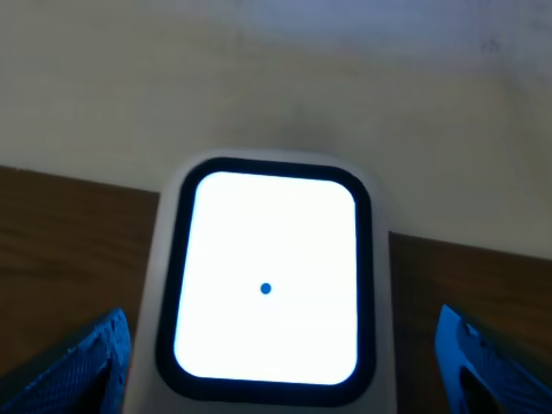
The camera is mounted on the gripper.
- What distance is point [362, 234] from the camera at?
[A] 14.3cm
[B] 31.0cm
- [A] 14.3cm
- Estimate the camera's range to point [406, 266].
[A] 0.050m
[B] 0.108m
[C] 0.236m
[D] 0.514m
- [C] 0.236m
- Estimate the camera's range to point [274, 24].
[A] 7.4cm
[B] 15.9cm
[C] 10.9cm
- [B] 15.9cm
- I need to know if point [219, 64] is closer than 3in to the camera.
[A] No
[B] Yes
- [A] No
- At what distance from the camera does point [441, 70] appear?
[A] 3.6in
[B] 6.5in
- [B] 6.5in
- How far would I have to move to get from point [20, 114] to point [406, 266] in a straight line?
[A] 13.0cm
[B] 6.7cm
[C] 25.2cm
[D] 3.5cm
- [C] 25.2cm
